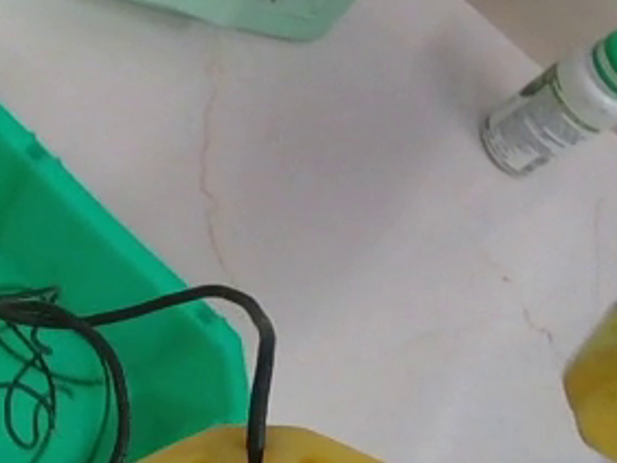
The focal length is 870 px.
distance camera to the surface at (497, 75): 60.0 centimetres
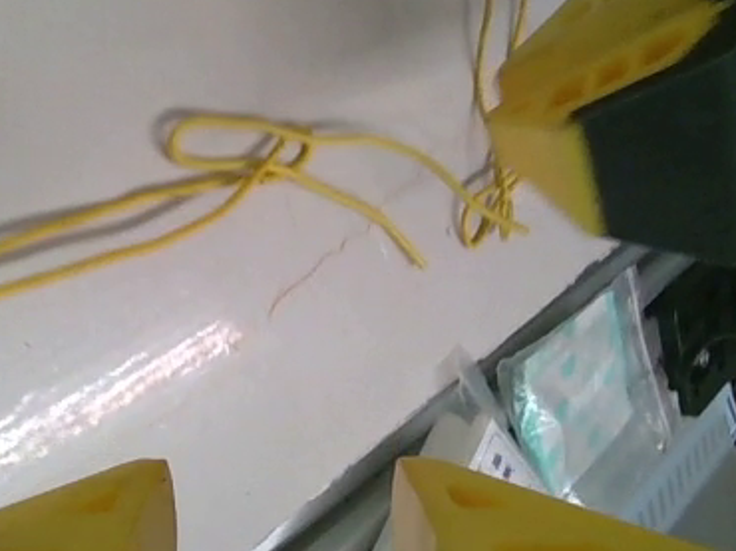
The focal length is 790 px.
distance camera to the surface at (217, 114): 21.6 centimetres
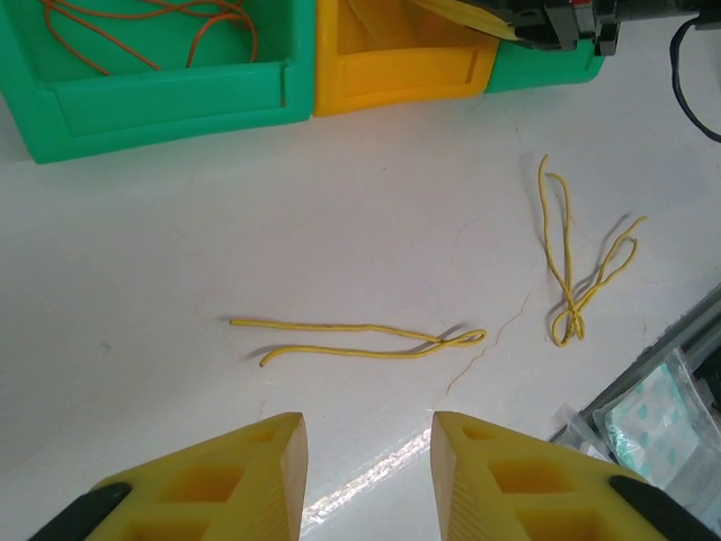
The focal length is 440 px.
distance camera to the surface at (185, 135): 19.4 centimetres
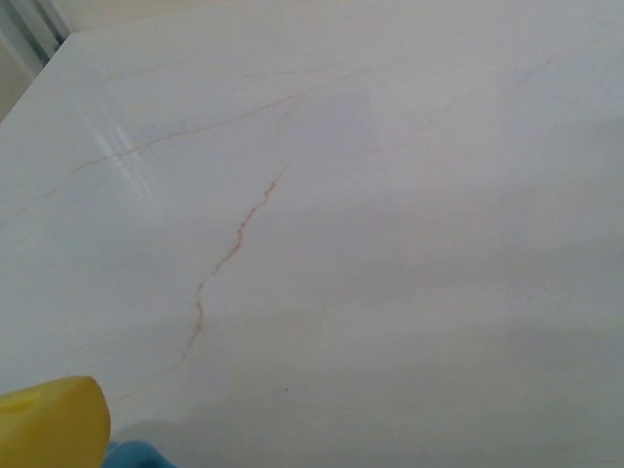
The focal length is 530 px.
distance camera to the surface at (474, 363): 16.7 centimetres
